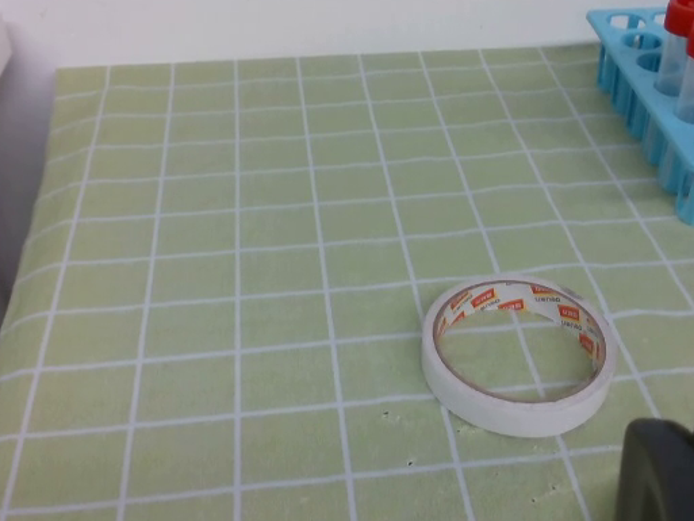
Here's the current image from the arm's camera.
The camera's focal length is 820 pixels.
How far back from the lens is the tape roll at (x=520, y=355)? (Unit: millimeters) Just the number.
437
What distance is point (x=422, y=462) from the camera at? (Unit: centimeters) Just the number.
38.5
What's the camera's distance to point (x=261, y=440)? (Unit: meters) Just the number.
0.396
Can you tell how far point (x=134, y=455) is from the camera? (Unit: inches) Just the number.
15.4
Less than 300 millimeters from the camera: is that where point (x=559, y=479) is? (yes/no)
no
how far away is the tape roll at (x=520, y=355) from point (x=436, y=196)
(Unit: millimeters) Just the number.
154
